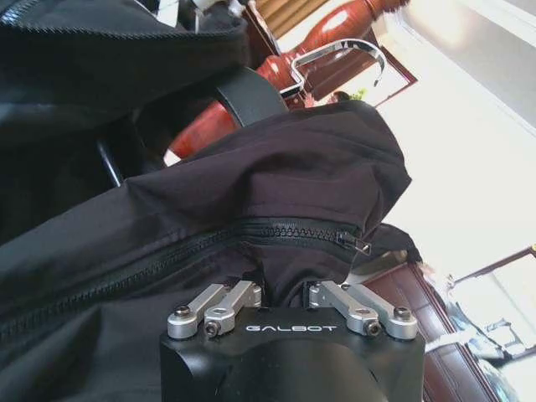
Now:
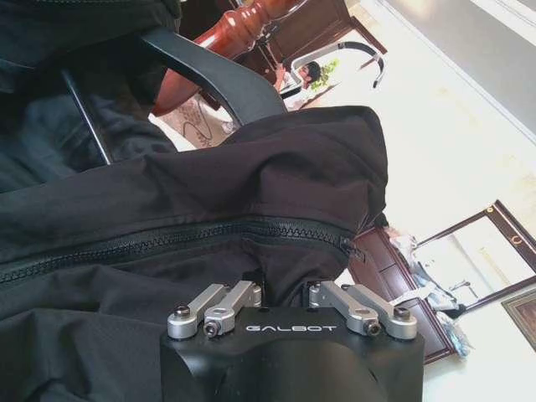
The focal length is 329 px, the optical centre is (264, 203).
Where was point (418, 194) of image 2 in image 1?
[453, 228]
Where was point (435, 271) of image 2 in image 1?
[472, 312]
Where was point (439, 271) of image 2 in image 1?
[477, 311]
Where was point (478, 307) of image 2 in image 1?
[526, 356]
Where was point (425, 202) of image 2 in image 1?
[461, 236]
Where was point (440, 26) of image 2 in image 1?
[474, 55]
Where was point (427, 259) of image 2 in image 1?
[465, 299]
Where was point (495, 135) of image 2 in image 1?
out of view
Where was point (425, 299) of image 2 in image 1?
[465, 345]
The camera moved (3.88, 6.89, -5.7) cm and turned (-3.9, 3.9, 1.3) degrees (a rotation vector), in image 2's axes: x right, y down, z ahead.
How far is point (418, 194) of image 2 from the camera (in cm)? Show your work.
In image 1: (453, 228)
Lens distortion: small
Corrected for the turn = (453, 228) rotated by (3.9, -3.9, -1.3) degrees = (424, 201)
Disparity in y = 201 − 194 = 7 px, too small to triangulate
Estimated depth ≈ 340.5 cm
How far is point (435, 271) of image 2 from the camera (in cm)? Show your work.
In image 1: (472, 312)
Lens distortion: small
Corrected for the turn = (472, 312) rotated by (3.9, -3.9, -1.3) degrees = (440, 280)
Disparity in y = 280 − 271 = 9 px, too small to triangulate
Estimated depth ≈ 303.2 cm
